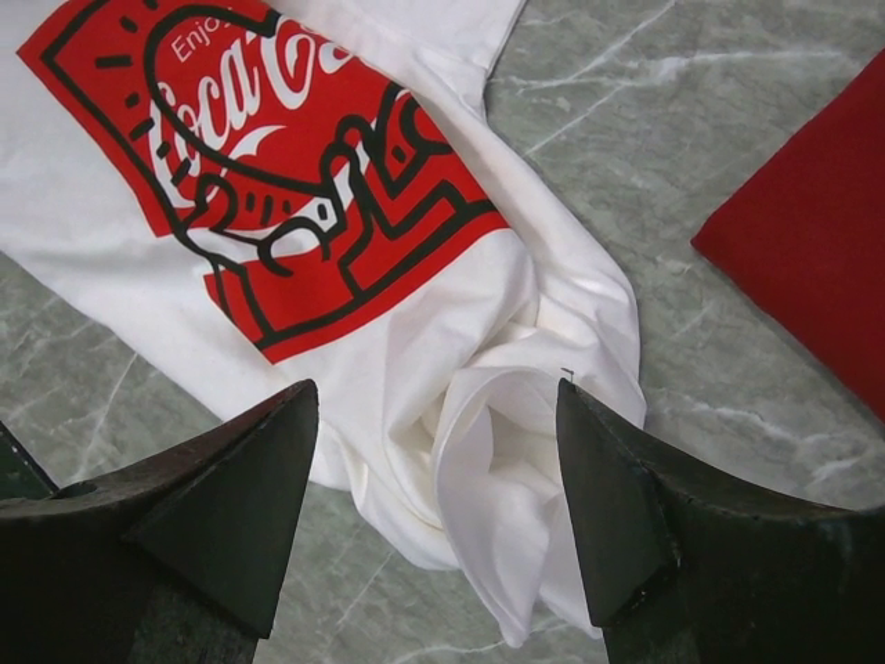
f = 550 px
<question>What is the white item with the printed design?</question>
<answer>Shirt</answer>
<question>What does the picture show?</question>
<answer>A crumpled white shirt with a red Coca-Cola graphic lies on a green-gray marbled surface between two black gripper fingers, with a piece of red fabric at the right.</answer>
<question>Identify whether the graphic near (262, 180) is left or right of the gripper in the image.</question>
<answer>left</answer>
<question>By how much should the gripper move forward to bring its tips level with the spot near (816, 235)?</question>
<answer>101 mm</answer>
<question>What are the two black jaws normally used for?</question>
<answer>Gripping and picking up objects</answer>
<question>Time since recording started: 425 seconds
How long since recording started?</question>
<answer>425 seconds</answer>
